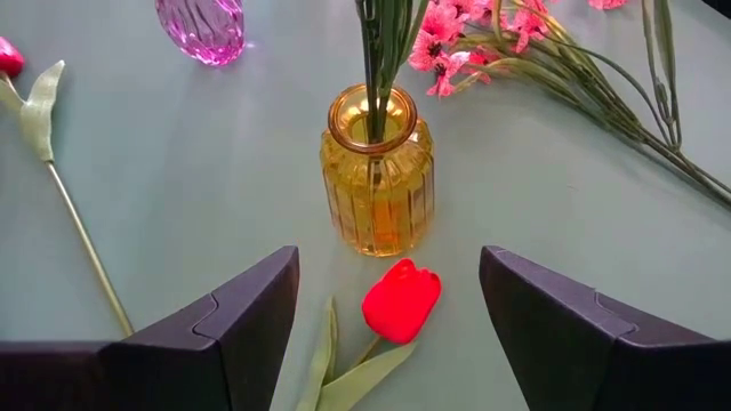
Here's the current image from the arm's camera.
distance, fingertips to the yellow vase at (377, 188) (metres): 0.07
